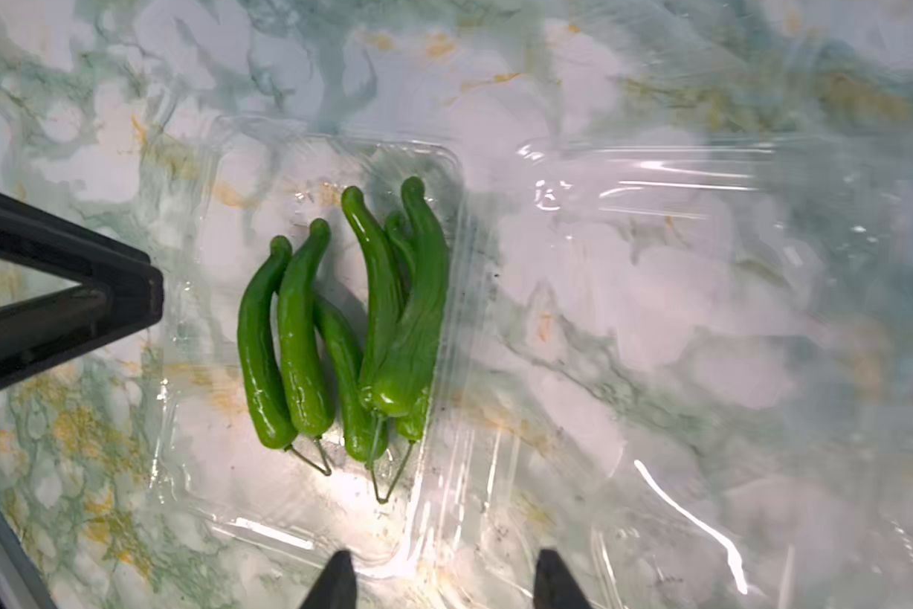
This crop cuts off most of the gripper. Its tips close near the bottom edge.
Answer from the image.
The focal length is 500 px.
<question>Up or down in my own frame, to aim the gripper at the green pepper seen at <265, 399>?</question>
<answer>down</answer>
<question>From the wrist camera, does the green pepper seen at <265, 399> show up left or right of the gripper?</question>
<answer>left</answer>
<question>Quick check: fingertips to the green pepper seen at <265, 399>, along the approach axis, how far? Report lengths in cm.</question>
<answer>roughly 13.7cm</answer>
